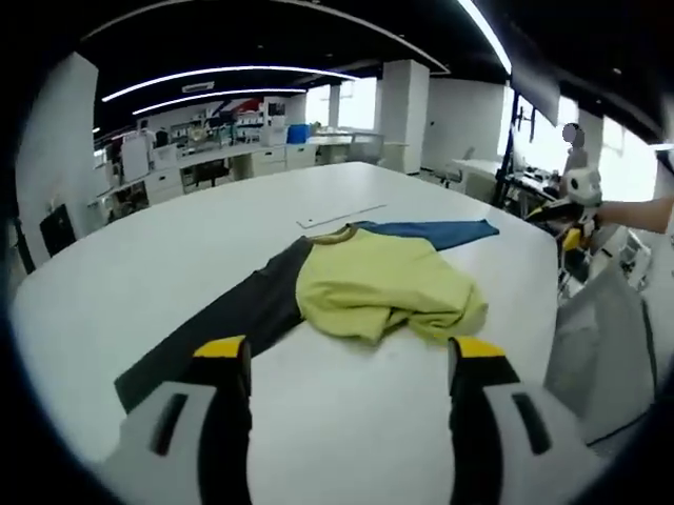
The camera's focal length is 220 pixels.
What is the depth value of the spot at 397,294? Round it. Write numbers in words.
Twenty-nine centimetres.
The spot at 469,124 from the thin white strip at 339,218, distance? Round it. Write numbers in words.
Five hundred twenty-one centimetres.
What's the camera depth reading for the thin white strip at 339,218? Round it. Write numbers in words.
Fifty-nine centimetres.
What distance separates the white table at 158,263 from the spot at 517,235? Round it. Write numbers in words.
One hundred three centimetres.
